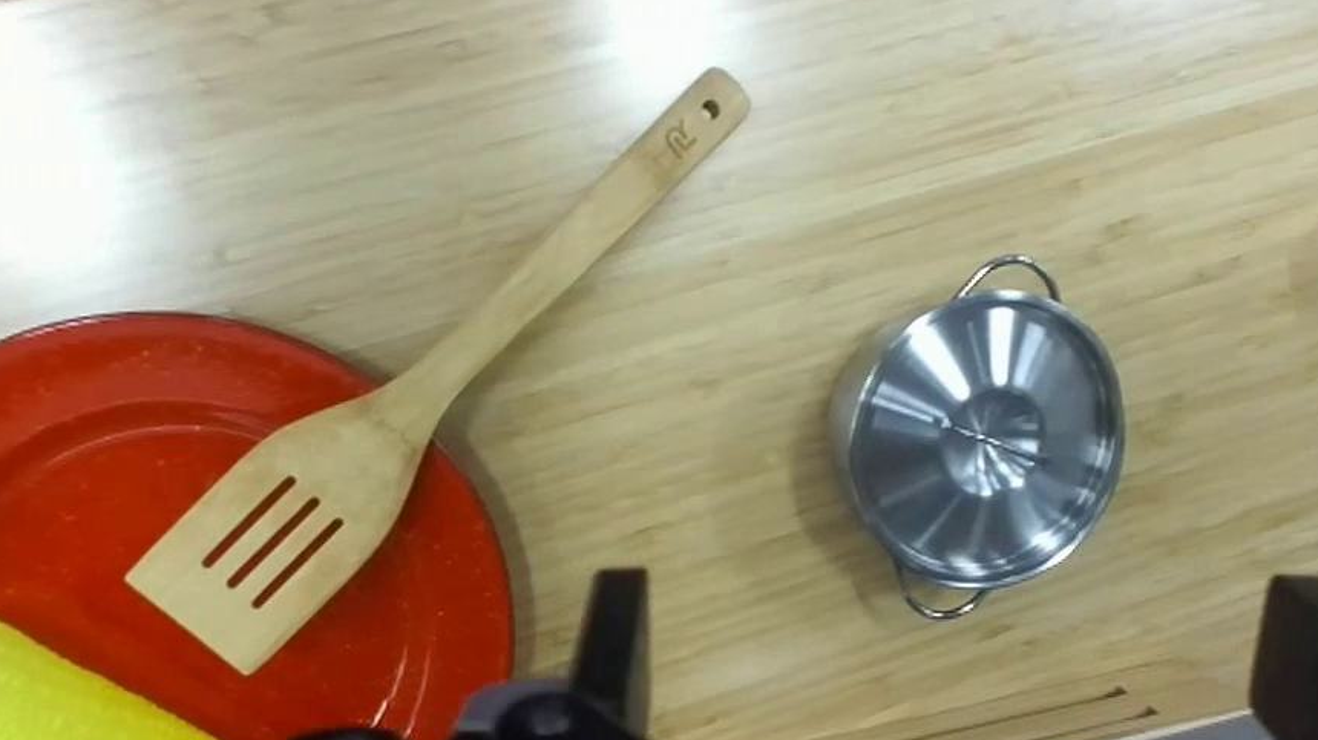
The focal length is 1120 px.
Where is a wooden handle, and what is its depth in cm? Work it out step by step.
Position in the image: (681, 138)
Edge pixels: (392, 424), (736, 81)
Span in the image = √((736 - 392)² + (424 - 81)²) = 486 px
Physical span ≈ 19.2 cm
Depth = focal length · physical span / span in the image = 1120 · 19.2 / 486 = 44.2 cm
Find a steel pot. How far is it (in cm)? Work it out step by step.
Position in the image: (973, 411)
Edge pixels: (858, 515), (1109, 358)
Span in the image = √((1109 - 858)² + (515 - 358)²) = 296 px
Physical span ≈ 12.1 cm
Depth = focal length · physical span / span in the image = 1120 · 12.1 / 296 = 45.8 cm
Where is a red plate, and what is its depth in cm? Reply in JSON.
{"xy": [34, 464], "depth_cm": 42.1}
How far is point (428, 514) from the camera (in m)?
0.45
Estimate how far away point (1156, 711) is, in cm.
50.9
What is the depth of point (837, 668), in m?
0.52
